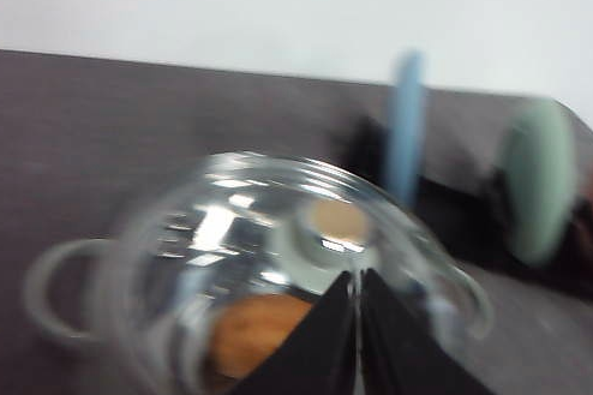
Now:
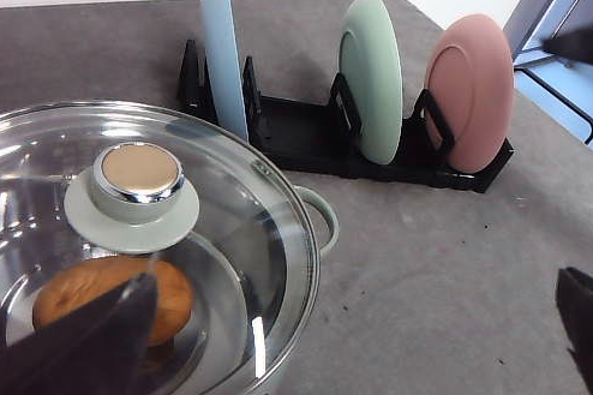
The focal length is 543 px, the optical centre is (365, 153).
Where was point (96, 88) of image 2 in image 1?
[282, 146]
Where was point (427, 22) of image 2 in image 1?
[591, 135]
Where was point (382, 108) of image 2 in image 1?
[542, 211]
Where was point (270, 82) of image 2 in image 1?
[426, 165]
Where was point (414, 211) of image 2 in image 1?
[555, 320]
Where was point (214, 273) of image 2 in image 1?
hidden
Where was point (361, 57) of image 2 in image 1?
[526, 156]
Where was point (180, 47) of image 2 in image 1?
[354, 122]
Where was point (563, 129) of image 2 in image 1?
out of view
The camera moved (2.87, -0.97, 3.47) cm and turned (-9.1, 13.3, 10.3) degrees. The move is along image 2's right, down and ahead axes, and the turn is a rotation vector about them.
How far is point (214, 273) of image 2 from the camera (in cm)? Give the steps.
In image 1: hidden, so can't triangulate
Depth ≈ 44.5 cm
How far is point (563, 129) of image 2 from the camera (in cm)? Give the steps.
In image 1: out of view, so can't triangulate
Depth ≈ 98.9 cm
